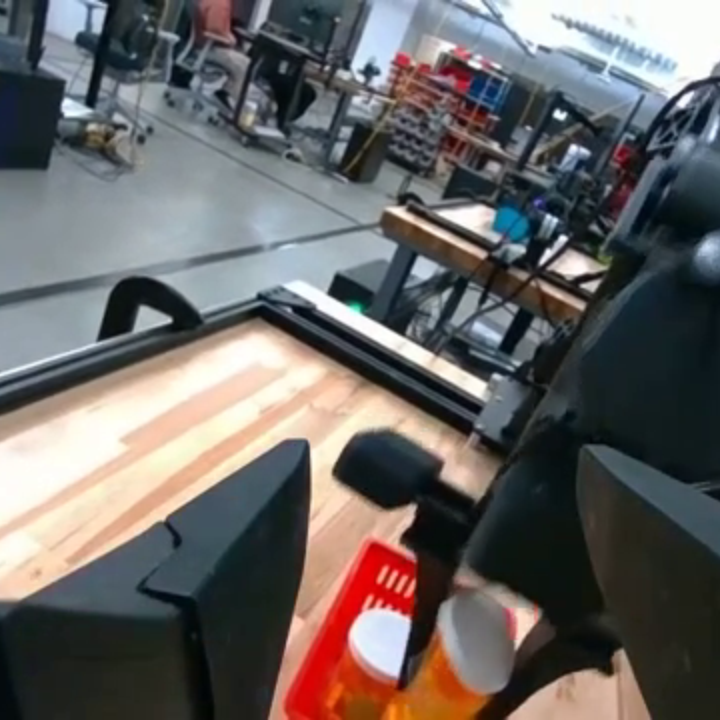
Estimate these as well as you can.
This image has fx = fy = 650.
Would the white cap at x=477, y=639 get closer to the centre if the camera's view shifted left? no
Would the white cap at x=477, y=639 sit on the left once the photo is rotated through 180 degrees? yes
